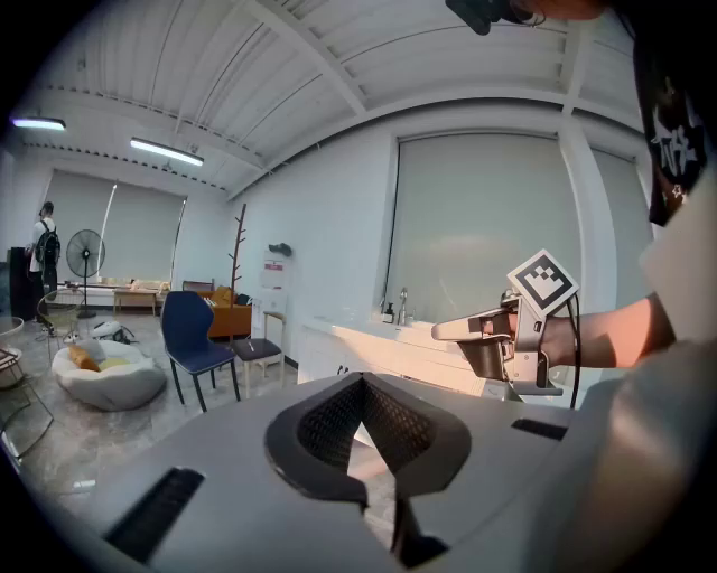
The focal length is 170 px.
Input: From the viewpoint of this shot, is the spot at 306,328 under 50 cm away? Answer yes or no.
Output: no
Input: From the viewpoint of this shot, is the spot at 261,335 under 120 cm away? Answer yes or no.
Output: no
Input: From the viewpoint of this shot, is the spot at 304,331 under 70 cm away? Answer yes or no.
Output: no
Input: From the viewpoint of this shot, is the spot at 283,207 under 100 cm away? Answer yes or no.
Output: no
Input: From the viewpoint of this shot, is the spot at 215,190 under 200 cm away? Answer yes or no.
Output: no
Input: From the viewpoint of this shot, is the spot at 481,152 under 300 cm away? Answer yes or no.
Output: yes
